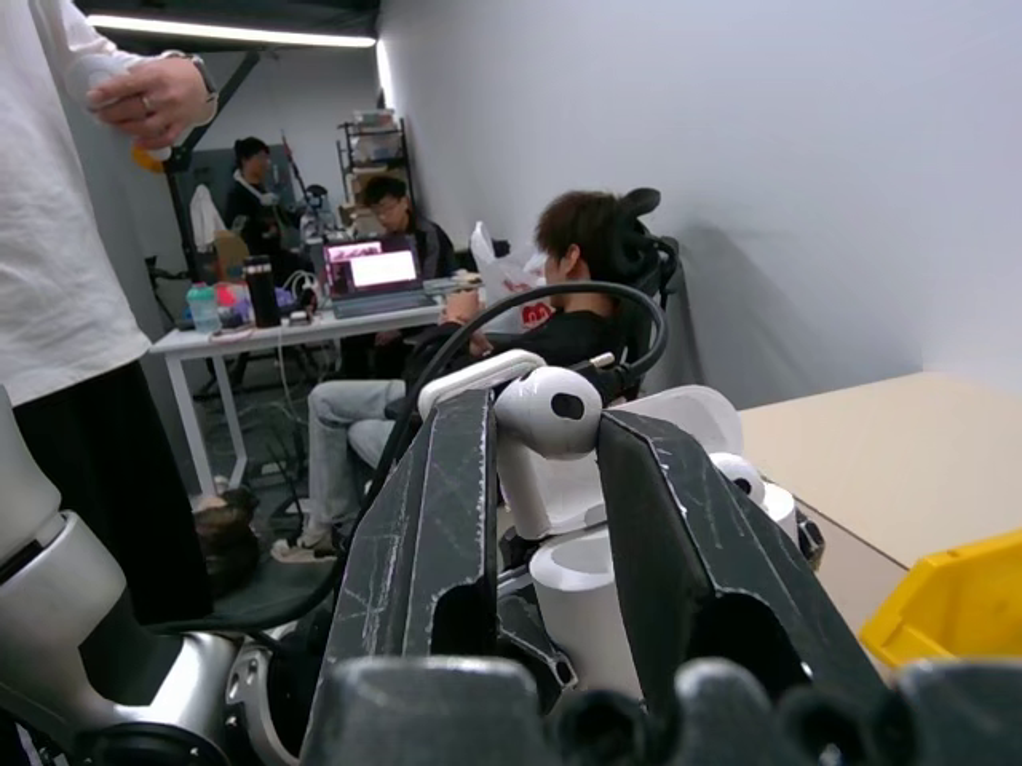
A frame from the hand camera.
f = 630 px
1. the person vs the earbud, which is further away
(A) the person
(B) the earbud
A
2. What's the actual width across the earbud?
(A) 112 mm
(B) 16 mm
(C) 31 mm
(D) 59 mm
B
